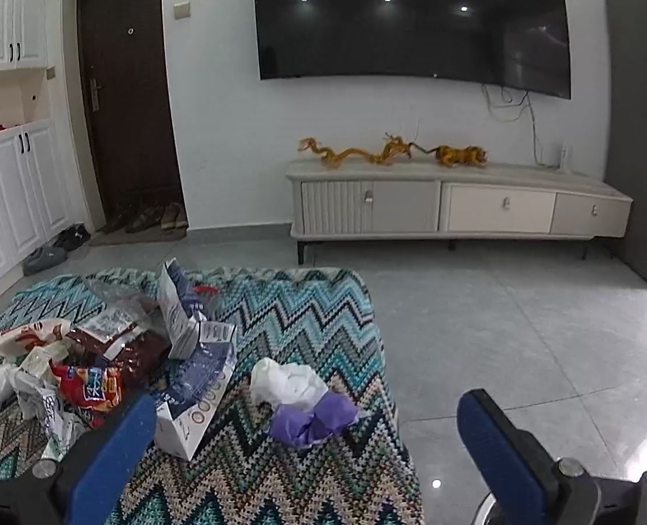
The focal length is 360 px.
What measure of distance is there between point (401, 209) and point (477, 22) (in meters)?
1.004

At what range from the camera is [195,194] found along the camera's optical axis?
5.775ft

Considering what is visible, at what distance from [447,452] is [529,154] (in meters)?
1.577

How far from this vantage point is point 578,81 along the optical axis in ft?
4.600

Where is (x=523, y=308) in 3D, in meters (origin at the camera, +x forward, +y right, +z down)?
(1.202, 0.760, 0.164)

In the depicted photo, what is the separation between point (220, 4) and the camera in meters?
1.318

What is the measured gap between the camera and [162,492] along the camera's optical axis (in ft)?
0.687

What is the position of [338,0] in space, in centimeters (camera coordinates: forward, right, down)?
(126.3, 8.1, -115.3)

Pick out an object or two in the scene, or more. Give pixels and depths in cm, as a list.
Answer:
- purple wad (315,419): 24.9 cm
- tiled floor (546,337): 104.3 cm
- white tissue (289,381): 28.9 cm

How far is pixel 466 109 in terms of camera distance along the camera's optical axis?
1.528 meters

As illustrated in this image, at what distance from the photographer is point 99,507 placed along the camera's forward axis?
0.202 feet

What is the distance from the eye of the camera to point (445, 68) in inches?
55.28

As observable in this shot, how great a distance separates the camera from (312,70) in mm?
1419

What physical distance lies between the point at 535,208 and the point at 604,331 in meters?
0.660

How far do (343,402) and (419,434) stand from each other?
0.624m

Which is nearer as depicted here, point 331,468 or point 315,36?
point 331,468

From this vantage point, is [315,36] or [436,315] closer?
[436,315]

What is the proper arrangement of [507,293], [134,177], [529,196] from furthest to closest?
[134,177] → [529,196] → [507,293]
